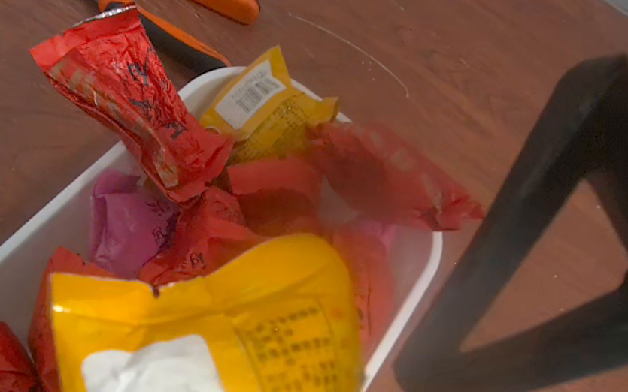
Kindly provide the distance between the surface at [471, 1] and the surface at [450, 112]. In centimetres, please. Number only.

13

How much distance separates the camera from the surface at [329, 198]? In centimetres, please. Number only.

26

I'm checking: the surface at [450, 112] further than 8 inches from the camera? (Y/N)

Y

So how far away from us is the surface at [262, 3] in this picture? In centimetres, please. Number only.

43

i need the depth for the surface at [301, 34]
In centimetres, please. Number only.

42

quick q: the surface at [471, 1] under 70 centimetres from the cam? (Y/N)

Y

